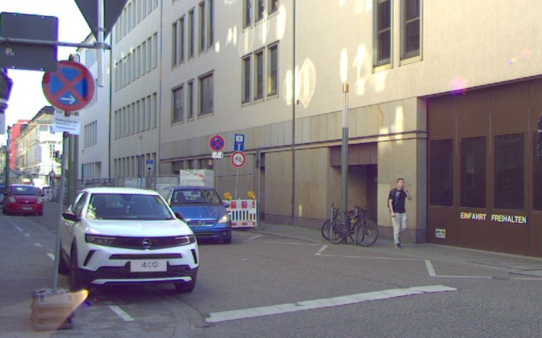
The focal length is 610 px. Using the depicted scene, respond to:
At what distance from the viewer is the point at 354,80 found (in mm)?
20166

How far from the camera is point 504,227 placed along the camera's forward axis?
48.6ft

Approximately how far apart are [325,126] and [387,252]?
29.2ft

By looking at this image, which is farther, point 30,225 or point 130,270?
point 30,225

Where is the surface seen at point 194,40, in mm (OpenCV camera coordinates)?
(-4335, -7029, 34600)

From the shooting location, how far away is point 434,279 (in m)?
9.48

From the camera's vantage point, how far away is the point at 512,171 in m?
12.7

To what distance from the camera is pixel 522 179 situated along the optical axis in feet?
47.1

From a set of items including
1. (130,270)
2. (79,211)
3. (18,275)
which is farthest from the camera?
(18,275)

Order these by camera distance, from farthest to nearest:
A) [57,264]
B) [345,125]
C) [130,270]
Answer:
[345,125]
[57,264]
[130,270]

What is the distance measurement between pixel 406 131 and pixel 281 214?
27.9 feet

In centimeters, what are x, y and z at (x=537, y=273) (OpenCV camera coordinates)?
(453, 170, 1007)

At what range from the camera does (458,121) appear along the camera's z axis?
648 inches

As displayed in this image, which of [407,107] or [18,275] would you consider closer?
[18,275]

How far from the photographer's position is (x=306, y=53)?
75.7ft

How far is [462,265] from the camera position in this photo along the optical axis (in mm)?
11035

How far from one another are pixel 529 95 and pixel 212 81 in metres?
20.1

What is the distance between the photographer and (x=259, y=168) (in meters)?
27.6

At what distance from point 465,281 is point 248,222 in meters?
13.6

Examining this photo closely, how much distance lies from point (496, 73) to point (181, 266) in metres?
9.72

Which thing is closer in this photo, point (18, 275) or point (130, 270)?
point (130, 270)

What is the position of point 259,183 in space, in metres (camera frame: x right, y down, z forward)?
(-0.51, 0.64, 27.61)

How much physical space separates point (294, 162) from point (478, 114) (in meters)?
9.29
